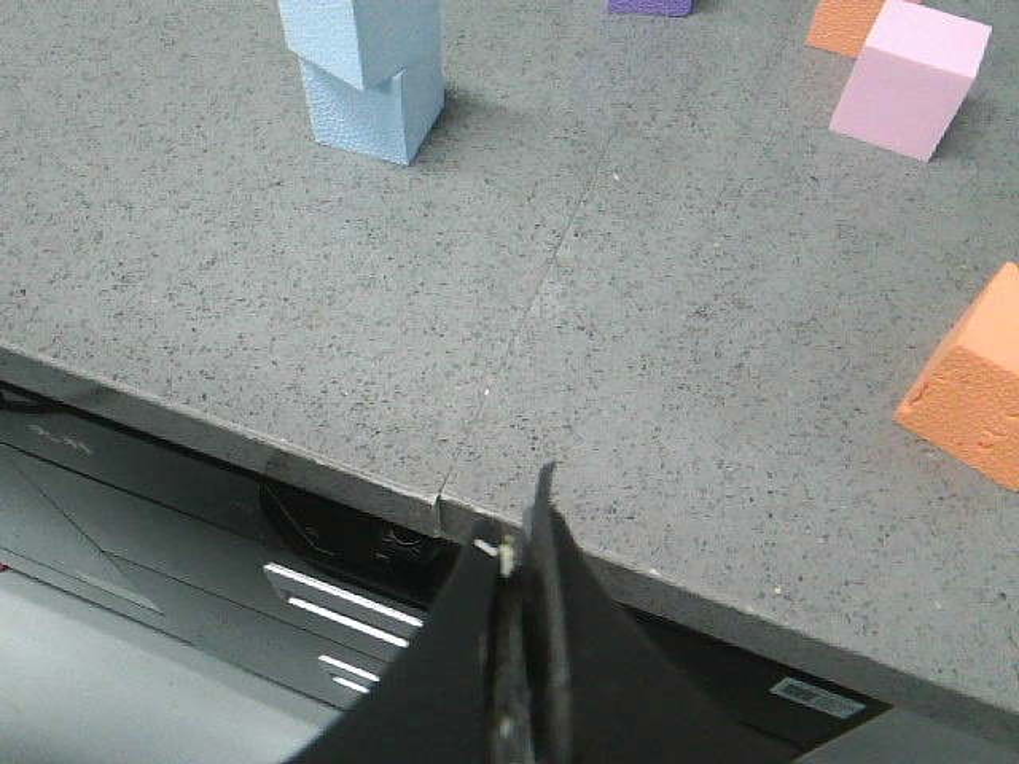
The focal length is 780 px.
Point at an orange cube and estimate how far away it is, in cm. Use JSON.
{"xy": [973, 390], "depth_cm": 32.9}
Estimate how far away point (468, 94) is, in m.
0.506
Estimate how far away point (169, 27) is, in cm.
53.7
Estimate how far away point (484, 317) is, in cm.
39.8
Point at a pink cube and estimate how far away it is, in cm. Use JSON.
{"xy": [909, 78], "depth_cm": 44.8}
